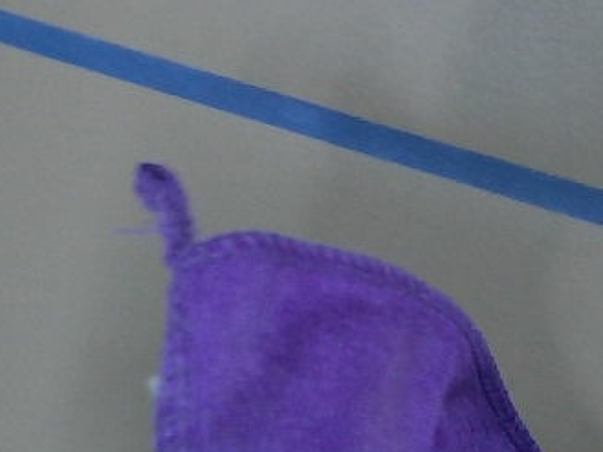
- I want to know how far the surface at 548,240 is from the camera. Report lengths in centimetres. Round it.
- Maybe 25 centimetres.
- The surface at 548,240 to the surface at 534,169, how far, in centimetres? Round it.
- About 2 centimetres apart.
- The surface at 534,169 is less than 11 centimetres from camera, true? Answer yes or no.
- no
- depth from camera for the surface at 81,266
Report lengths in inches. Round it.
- It's roughly 11 inches from the lens.
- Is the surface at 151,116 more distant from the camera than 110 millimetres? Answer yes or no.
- yes
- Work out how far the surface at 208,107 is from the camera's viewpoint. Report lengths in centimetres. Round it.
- Roughly 26 centimetres.
